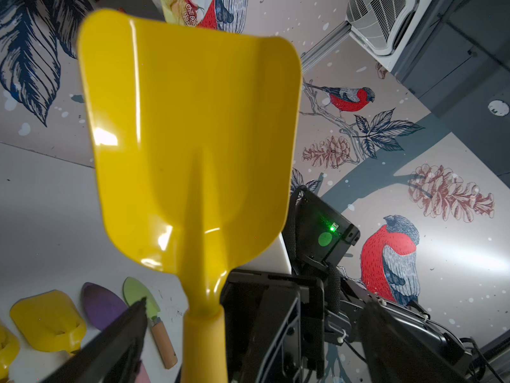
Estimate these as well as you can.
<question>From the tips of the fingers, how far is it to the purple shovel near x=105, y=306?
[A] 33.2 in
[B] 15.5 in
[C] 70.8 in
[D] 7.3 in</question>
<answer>[B]</answer>
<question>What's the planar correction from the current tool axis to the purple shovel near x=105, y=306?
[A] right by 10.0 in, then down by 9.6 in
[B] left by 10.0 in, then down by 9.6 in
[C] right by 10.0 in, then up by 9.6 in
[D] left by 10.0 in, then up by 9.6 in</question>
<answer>[B]</answer>
